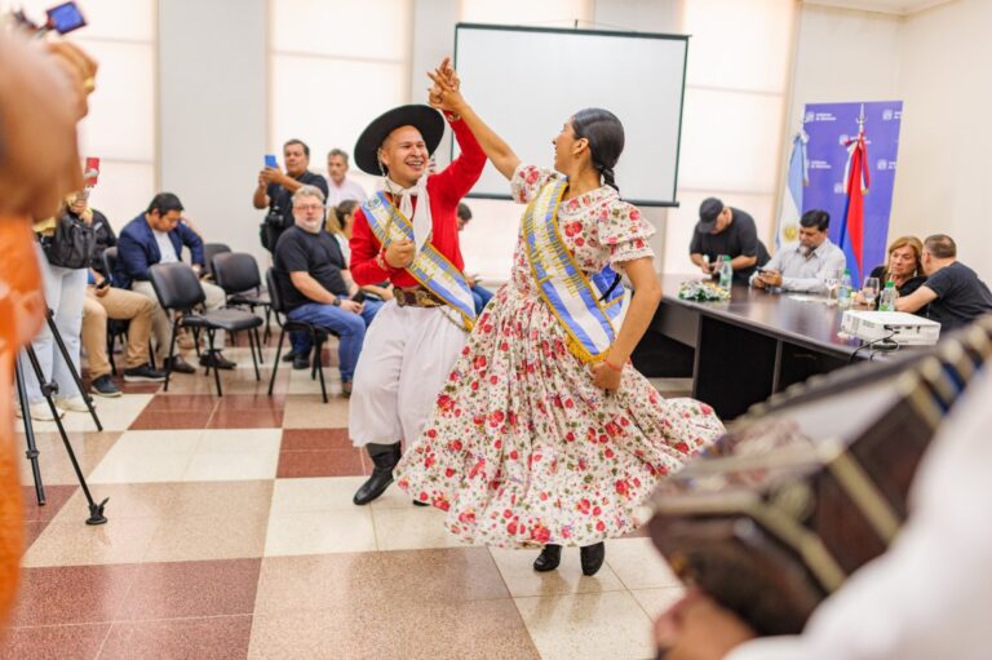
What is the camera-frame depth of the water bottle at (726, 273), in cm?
499.6
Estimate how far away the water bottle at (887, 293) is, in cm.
400.0
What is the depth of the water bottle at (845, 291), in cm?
450.4
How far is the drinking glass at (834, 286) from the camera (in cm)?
474.6
